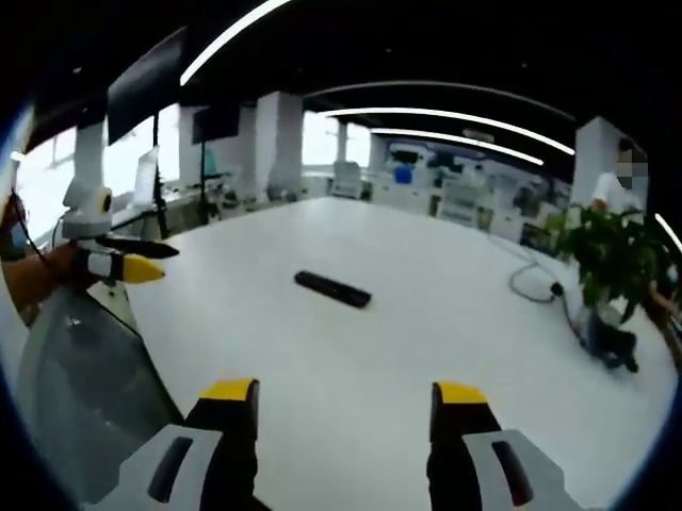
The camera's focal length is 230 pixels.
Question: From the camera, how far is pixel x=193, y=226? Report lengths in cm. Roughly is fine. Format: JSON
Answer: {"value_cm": 181}

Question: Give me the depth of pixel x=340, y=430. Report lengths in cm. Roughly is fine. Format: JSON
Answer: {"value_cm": 19}

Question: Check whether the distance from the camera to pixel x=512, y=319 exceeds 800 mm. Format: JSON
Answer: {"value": false}

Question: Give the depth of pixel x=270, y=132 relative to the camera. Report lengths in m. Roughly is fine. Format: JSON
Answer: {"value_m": 2.81}

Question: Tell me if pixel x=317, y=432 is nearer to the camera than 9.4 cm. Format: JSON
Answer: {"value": false}

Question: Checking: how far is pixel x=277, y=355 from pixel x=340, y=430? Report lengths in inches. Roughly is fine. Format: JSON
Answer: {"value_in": 5}

